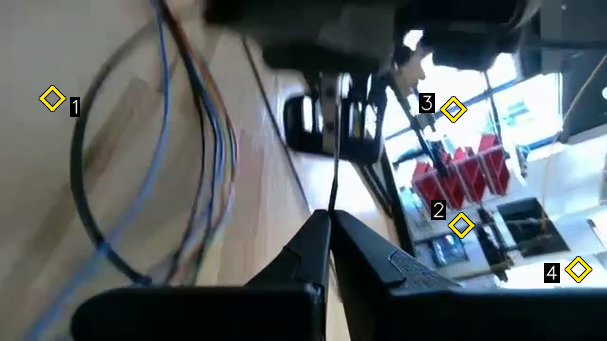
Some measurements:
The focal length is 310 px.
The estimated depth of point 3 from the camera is 11.7 feet.
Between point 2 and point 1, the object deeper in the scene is point 2.
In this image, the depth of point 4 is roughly 10.4 feet.
